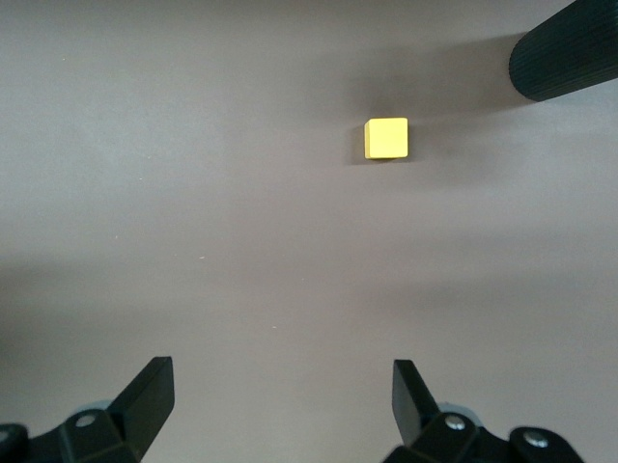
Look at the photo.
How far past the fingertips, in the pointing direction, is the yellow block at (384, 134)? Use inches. 13.1
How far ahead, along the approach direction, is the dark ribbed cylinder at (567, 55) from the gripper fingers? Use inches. 10.2
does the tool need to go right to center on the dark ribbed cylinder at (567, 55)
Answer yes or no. yes
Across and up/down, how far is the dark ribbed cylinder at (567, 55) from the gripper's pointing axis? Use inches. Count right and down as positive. [11.4, -8.8]
